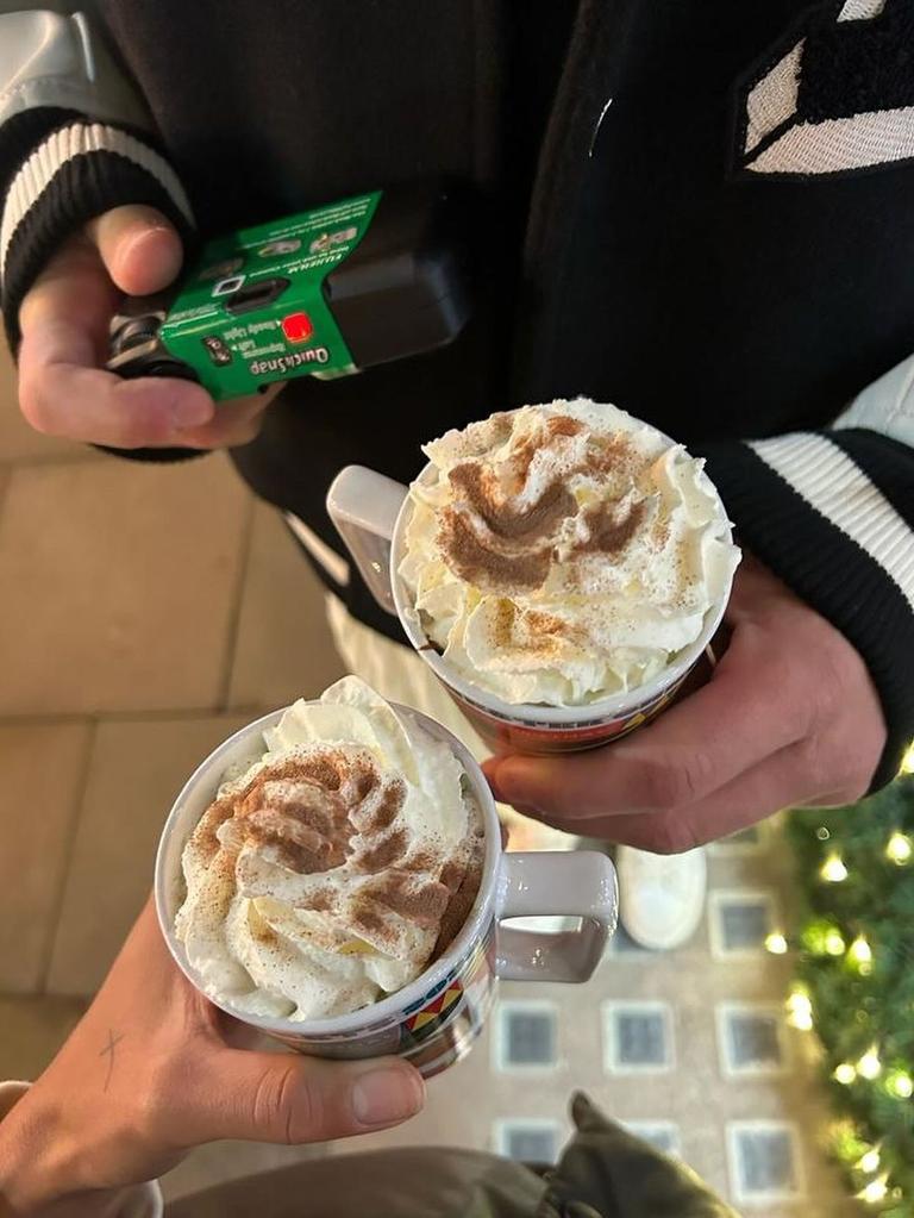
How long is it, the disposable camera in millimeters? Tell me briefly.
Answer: close to 104 millimeters
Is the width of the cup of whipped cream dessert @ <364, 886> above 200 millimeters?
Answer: nope
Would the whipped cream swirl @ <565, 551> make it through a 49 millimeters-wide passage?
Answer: nope
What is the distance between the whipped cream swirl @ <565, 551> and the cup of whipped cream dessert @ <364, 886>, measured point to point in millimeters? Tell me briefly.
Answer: That's roughly 92 millimeters.
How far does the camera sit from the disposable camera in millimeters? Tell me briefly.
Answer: I'd say 413 millimeters.
